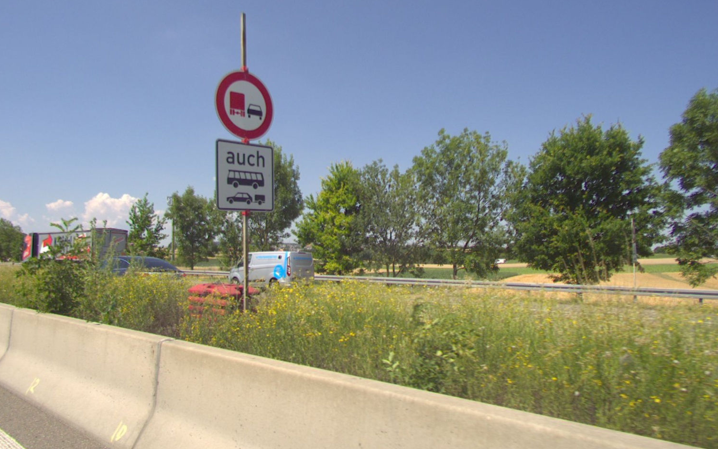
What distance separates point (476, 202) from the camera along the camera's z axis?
25236 millimetres

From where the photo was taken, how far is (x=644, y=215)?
20.2 metres

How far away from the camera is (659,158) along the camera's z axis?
810 inches

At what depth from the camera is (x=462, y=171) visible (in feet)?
85.3

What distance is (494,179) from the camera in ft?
83.6

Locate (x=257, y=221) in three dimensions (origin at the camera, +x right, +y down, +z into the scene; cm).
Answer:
(-771, -22, 3576)

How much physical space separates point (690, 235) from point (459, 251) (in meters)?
9.94

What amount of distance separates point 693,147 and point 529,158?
261 inches

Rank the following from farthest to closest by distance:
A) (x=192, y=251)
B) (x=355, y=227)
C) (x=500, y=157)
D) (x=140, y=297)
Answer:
1. (x=192, y=251)
2. (x=355, y=227)
3. (x=500, y=157)
4. (x=140, y=297)

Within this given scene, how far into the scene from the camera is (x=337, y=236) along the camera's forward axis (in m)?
31.0

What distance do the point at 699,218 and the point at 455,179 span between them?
1055 centimetres

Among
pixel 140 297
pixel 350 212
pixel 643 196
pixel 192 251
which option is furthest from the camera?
pixel 192 251

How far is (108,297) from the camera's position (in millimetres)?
6180

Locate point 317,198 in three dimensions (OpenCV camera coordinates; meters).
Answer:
(-2.98, -1.78, 33.70)

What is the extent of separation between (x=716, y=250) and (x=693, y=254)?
4.73 ft

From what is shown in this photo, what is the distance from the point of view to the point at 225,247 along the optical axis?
38.2 meters

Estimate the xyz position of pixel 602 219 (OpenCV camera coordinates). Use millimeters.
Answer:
(10646, -209, 21636)

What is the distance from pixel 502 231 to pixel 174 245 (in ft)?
105

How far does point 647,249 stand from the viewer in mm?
20801

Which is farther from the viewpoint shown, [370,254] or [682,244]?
[370,254]

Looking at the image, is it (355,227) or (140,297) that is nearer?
(140,297)

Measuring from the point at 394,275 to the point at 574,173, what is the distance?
12.4 meters

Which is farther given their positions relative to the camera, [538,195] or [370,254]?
[370,254]
